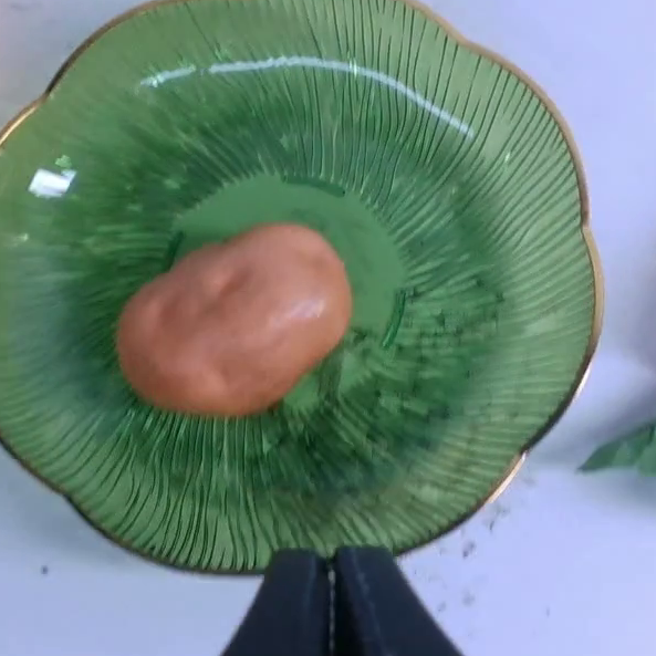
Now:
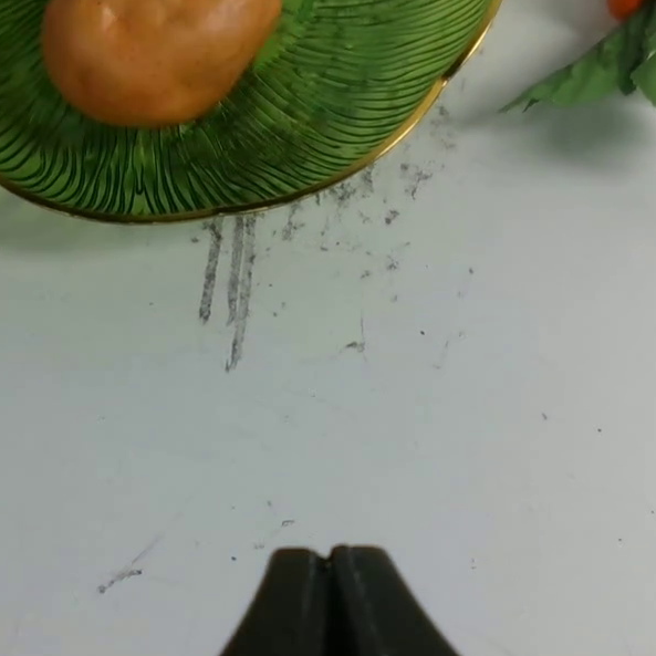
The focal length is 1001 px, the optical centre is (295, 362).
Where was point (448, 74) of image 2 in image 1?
[533, 442]
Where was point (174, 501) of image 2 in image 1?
out of view
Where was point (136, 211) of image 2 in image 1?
[218, 547]
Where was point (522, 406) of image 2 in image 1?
out of view
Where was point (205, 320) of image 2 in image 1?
hidden
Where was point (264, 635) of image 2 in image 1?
on the gripper
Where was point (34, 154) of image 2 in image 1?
[124, 477]
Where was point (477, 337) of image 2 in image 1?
out of view
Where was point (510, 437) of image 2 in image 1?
out of view
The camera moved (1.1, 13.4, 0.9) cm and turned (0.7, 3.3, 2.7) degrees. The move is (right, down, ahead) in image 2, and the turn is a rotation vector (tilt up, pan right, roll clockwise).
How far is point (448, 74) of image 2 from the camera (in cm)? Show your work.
In image 1: (533, 442)
Lens distortion: small
With the camera's turn undone = (533, 442) rotated by (-0.7, -3.3, -2.7) degrees = (477, 443)
Shift in y = 443 - 74 = 369 px
Pixels from centre = 443 - 362 = 81 px
Depth = (focal length * move down - pixels from centre * move ahead) / shift = (1001 * 13.4 - 81 * 0.9) / 369 = (13413.4 - 72.9) / 369 = 13340.5 / 369 = 36.2 cm
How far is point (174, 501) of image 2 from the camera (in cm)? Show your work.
In image 1: out of view, so can't triangulate
Estimated depth: about 37.2 cm
